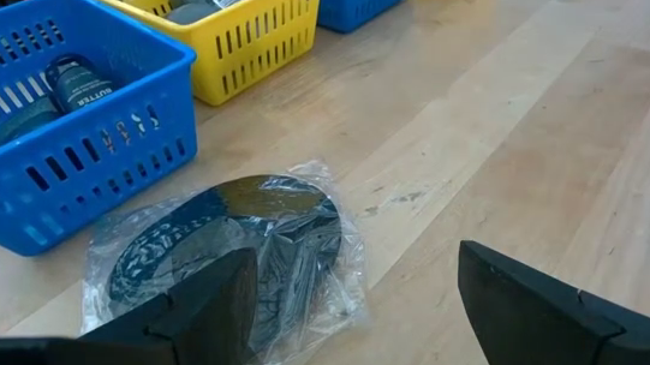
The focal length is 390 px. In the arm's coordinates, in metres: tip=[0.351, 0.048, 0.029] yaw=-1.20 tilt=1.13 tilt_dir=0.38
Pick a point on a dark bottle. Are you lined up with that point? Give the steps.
Dark bottle: at (79, 87)
Spot straight below the gripper: (350, 317)
Gap right in the picture: about -0.146 m
Gap up in the picture: about 0.131 m
Picture right, in the arm's axes = (cos(yaw), sin(yaw)) = (cos(-1.20), sin(-1.20)) = (0.362, -0.932)
Picture up, in the arm's axes = (-sin(yaw), cos(yaw)) = (0.932, 0.362)
Move = gap right * picture right + gap up * picture up = -0.146 * (0.362, -0.932) + 0.131 * (0.932, 0.362) = (0.069, 0.183) m
Goal = tip + move = (0.351, 0.048) + (0.069, 0.183) = (0.420, 0.231) m
Length of the move = sqrt(0.069^2 + 0.183^2) = 0.196 m
Lined up (within 0.02 m)? 0.196 >= 0.02, so no
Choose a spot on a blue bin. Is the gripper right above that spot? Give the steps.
Blue bin: at (23, 191)
Spot straight below the gripper: (350, 317)
Gap right in the picture: about -0.123 m
Gap up in the picture: about 0.038 m
Picture right, in the arm's axes = (cos(yaw), sin(yaw)) = (cos(-1.20), sin(-1.20)) = (0.362, -0.932)
Picture up, in the arm's axes = (-sin(yaw), cos(yaw)) = (0.932, 0.362)
Move = gap right * picture right + gap up * picture up = -0.123 * (0.362, -0.932) + 0.038 * (0.932, 0.362) = (-0.009, 0.128) m
Goal = tip + move = (0.351, 0.048) + (-0.009, 0.128) = (0.342, 0.176) m
Length of the move = sqrt((-0.009)^2 + 0.128^2) = 0.128 m
Lined up (within 0.02 m)? 0.128 >= 0.02, so no
